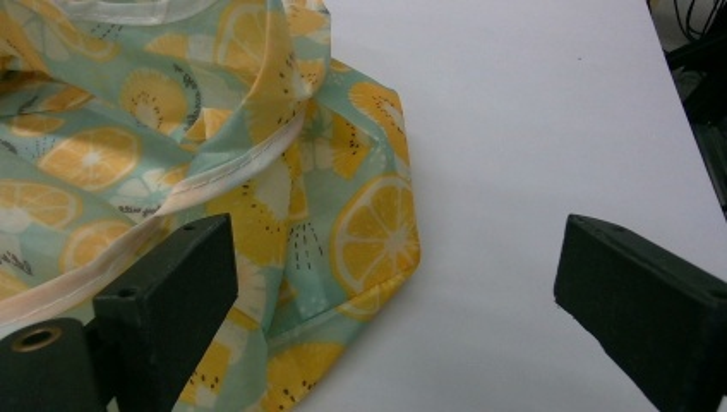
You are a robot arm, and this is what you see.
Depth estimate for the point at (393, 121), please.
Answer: Depth: 15.7 centimetres.
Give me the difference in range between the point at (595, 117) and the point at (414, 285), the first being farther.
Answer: About 6.0 centimetres.
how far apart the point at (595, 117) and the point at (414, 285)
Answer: About 15.4 centimetres, straight-line.
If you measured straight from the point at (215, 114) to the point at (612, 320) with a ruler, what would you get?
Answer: Around 13.7 centimetres.
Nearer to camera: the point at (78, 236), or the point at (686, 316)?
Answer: The point at (686, 316).
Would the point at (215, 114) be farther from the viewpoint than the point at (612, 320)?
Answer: Yes.
